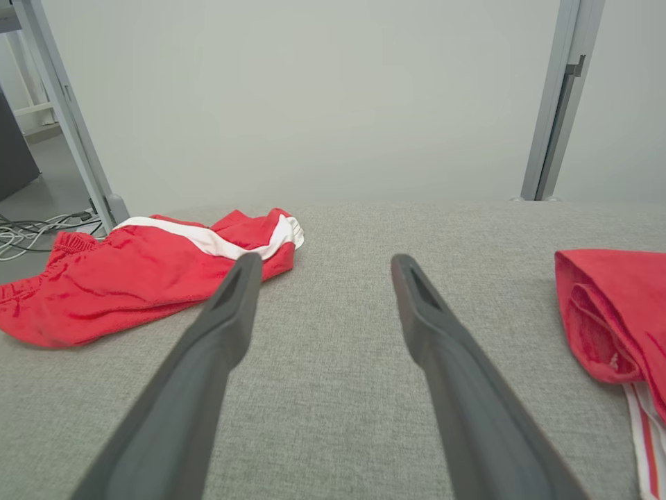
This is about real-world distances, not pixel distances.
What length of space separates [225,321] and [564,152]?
754 mm

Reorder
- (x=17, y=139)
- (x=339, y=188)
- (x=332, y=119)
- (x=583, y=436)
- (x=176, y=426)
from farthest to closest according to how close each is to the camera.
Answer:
1. (x=17, y=139)
2. (x=339, y=188)
3. (x=332, y=119)
4. (x=583, y=436)
5. (x=176, y=426)

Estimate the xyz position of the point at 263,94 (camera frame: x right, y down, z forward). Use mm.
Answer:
(-140, -313, 670)

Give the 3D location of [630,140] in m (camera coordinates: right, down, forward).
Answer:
(0.552, -0.203, 0.596)

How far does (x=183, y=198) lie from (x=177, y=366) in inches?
33.88

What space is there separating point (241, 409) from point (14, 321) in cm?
21.7

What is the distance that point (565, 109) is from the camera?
23.39 inches

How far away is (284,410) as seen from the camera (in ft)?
0.652

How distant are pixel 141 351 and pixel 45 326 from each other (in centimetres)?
8.5

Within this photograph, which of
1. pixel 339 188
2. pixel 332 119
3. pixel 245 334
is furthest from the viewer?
pixel 339 188

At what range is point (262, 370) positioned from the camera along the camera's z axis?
8.73 inches

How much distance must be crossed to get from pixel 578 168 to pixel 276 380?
2.340 feet

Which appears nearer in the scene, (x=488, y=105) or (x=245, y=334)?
(x=245, y=334)

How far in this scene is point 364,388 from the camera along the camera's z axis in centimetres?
20.4

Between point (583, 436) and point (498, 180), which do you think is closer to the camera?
point (583, 436)

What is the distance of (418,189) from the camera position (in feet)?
2.356

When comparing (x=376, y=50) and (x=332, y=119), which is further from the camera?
(x=332, y=119)

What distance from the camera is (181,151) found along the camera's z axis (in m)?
0.771

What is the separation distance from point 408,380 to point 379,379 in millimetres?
18

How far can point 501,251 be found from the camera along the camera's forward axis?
306 millimetres

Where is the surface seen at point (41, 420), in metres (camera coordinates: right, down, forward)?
(-0.184, 0.108, 0.208)

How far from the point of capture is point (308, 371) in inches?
8.58

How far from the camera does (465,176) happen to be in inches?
26.92
